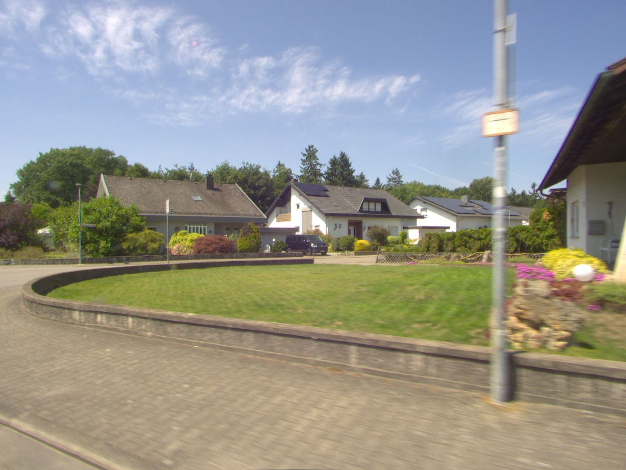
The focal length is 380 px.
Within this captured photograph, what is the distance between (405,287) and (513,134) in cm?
646

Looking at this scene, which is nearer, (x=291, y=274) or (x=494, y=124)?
(x=494, y=124)

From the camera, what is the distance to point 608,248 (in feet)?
42.8

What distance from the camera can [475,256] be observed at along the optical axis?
891 inches

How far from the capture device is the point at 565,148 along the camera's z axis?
9.87 meters

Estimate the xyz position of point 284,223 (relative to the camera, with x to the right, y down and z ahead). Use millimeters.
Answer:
(-3811, -1508, 50503)

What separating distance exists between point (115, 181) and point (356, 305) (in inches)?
1325

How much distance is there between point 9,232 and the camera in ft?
87.0

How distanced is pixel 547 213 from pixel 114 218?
89.1 ft

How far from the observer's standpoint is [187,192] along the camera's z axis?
37461 mm

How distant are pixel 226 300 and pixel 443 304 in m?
4.73

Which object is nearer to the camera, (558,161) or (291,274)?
(558,161)

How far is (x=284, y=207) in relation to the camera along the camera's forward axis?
52749 mm

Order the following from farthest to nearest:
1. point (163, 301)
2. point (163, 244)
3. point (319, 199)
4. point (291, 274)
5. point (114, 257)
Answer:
point (319, 199) > point (163, 244) > point (114, 257) > point (291, 274) > point (163, 301)

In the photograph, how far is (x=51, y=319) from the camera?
6.63 metres

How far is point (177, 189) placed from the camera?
37232 millimetres

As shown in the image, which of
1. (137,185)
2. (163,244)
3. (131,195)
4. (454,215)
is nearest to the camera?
(163,244)

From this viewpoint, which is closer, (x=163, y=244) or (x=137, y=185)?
(x=163, y=244)

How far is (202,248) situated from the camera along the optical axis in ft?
96.9

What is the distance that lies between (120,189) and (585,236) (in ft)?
110

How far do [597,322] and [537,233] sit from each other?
1770 cm

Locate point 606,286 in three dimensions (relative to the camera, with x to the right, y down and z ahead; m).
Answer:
(4.48, 0.77, 6.14)

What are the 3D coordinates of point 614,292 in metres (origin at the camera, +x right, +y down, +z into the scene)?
(4.44, 0.81, 5.92)
